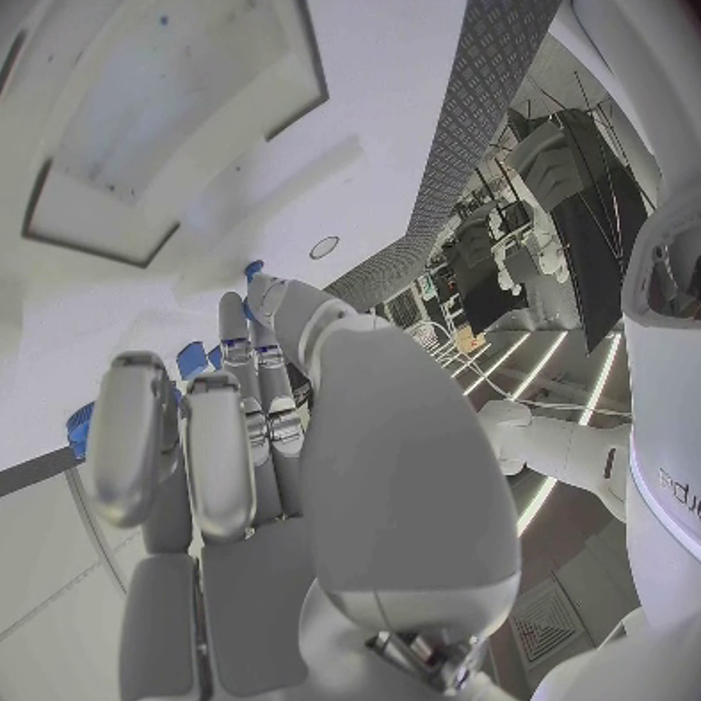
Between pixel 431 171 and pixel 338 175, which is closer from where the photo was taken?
pixel 338 175

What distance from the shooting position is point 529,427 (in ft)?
1.248

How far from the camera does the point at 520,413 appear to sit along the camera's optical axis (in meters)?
0.392

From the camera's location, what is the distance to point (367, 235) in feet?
0.614

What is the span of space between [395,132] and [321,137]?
42mm

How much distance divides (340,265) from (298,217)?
0.102 meters

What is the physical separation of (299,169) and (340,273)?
0.145 m

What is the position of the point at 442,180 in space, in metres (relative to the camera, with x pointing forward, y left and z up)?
(0.177, -0.079, 0.115)

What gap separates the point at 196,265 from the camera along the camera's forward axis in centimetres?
9.4

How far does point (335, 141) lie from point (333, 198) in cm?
3.4

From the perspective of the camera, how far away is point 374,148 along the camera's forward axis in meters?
0.099

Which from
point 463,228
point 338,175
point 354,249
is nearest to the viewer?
point 338,175

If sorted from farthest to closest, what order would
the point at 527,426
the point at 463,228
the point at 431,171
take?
the point at 463,228
the point at 527,426
the point at 431,171

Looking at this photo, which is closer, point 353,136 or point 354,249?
point 353,136

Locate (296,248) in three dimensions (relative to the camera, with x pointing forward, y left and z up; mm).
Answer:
(138, 32, 50)

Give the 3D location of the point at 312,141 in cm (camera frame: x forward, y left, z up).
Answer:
(7.6, 1.3, 6.3)

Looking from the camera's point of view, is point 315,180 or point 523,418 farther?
point 523,418

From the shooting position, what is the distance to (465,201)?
2087 millimetres

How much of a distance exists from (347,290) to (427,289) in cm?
305.2

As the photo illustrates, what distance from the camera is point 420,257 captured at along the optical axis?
1.358ft

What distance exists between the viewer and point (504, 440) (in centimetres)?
39.3

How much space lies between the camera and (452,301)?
10.014 feet

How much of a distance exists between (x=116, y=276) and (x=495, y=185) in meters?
2.879
